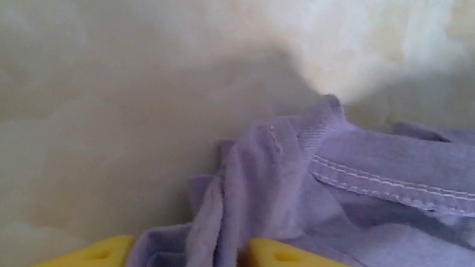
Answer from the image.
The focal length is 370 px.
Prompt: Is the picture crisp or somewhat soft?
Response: Somewhat soft and grainy.

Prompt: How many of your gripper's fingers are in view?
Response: Two.

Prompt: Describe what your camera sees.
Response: A crumpled light purple garment with pale stitching lies on a cream and beige mottled surface. Your yellow gripper fingers show at the bottom edge, close to the fabric. A soft shadow falls across the surface behind the garment.

Prompt: Tell me which way, left or right, the TCP should go for the t-shirt @ (367, 192).
Response: Right

